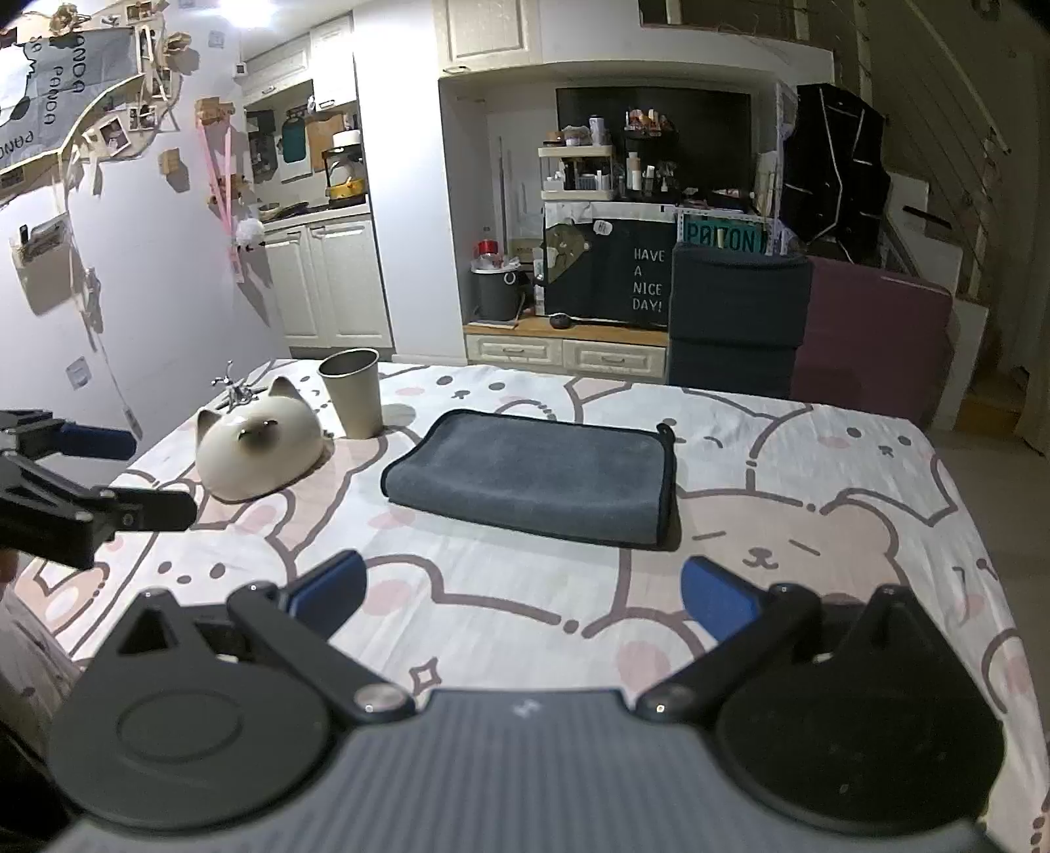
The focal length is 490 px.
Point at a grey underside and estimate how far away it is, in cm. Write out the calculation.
Location: (566, 481)
Endpoints: (403, 460), (660, 492)
Size in the image = √((660 - 403)² + (492 - 460)²) = 259 px
True size ≈ 28.7 cm
Distance = focal length · true size / size in the image = 490 · 28.7 / 259 = 54.3 cm
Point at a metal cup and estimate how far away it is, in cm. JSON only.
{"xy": [362, 392], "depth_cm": 59.9}
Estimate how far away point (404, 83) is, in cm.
173.0
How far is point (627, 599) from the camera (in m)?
0.40
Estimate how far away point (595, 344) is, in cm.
223.4
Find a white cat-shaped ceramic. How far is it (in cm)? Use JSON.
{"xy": [253, 448], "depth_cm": 51.5}
